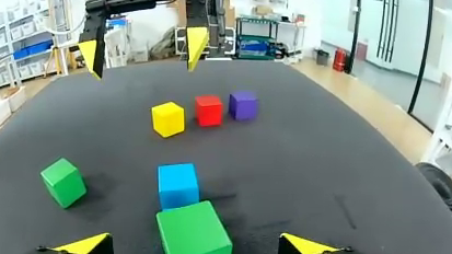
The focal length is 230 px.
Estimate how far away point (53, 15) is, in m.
2.871
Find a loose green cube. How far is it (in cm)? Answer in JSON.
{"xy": [62, 182], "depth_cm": 17.7}
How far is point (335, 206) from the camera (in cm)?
18.8
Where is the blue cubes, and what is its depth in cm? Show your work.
Location: (177, 184)
Opposite edges: (157, 188), (198, 183)
Apparent span = √((198 - 157)² + (188 - 183)²) = 41 px
Real span ≈ 3.1 cm
Distance from the camera = focal length · real span / apparent span = 230 · 3.1 / 41 = 17.4 cm
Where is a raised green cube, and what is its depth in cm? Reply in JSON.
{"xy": [194, 242], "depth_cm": 10.0}
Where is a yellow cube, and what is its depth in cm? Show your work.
Location: (166, 118)
Opposite edges: (167, 102), (167, 137)
Apparent span = 137 - 102 = 35 px
Real span ≈ 4.5 cm
Distance from the camera = focal length · real span / apparent span = 230 · 4.5 / 35 = 29.6 cm
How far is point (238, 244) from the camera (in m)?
0.162
